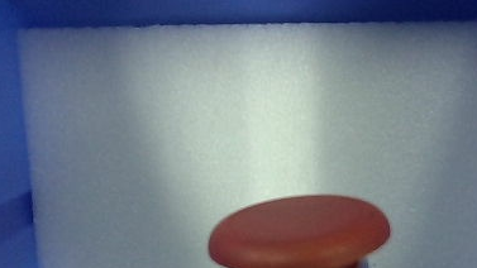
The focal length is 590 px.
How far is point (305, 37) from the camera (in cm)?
19.5
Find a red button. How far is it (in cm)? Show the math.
Position in the image: (294, 242)
Edges: (209, 248), (389, 235)
Apparent size = sqrt((389 - 209)**2 + (248 - 235)**2) = 180 px
Real size ~ 4.2 cm
Depth = focal length * real size / apparent size = 590 * 4.2 / 180 = 13.8 cm
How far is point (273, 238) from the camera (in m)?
0.128
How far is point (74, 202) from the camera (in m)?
0.198
